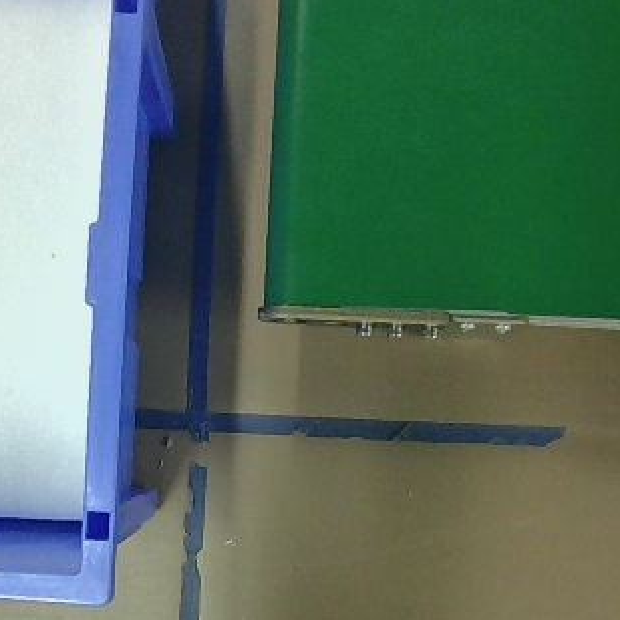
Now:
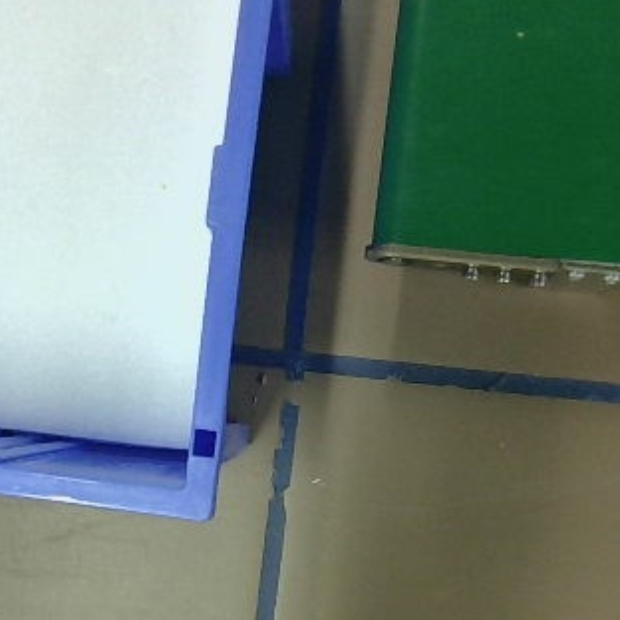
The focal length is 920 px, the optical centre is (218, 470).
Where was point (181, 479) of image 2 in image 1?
[78, 563]
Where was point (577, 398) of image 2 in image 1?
[480, 443]
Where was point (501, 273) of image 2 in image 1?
[393, 328]
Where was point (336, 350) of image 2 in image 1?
[240, 409]
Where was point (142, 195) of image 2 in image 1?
[30, 266]
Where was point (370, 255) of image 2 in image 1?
[263, 316]
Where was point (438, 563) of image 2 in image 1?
[356, 617]
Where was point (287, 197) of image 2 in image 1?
[180, 259]
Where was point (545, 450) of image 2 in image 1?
[453, 496]
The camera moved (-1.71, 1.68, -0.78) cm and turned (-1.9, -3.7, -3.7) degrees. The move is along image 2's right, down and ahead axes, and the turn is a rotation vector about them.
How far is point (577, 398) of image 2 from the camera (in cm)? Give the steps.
Match in image 1: (480, 443)
Lens distortion: small
Without the rotation = (480, 443) rotated by (1.9, 3.7, 3.7) degrees = (548, 431)
Parallax in y = 431 - 398 = 33 px
Pixels from centre = 431 - 470 = -39 px
Depth = (focal length * move down - pixels from centre * move ahead) / parallax = (920 * 1.68 - (-39) * (-0.78)) / 33 = (1545.6 - 30.42) / 33 = 1515.18 / 33 = 45.9 cm
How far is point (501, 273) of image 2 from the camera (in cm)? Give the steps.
Match in image 1: (393, 328)
Lens distortion: small
Without the rotation = (393, 328) rotated by (1.9, 3.7, 3.7) degrees = (467, 308)
Parallax in y = 308 - 273 = 35 px
Pixels from centre = 308 - 470 = -162 px
Depth = (focal length * move down - pixels from centre * move ahead) / parallax = (920 * 1.68 - (-162) * (-0.78)) / 35 = (1545.6 - 126.36) / 35 = 1419.24 / 35 = 40.5 cm
